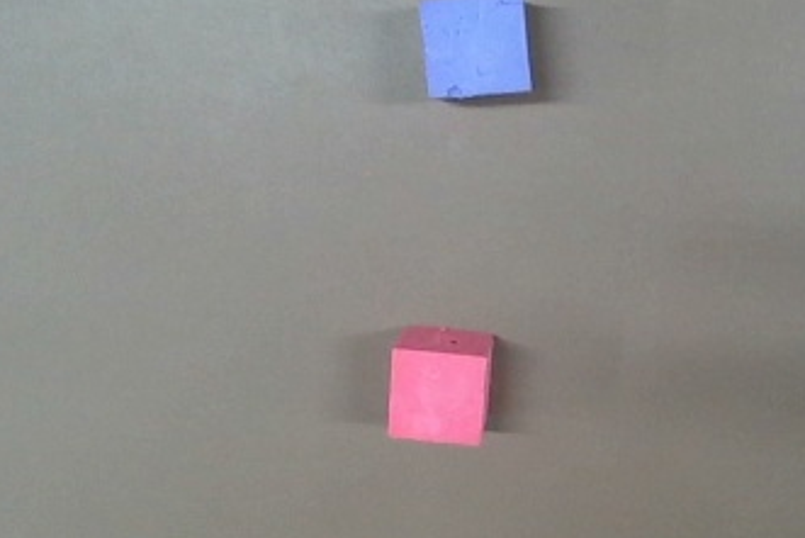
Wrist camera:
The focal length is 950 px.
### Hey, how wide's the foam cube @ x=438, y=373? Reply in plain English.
I'd estimate 2.4 inches.

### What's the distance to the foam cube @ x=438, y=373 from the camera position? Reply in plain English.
The camera is 23.3 inches from the foam cube @ x=438, y=373.

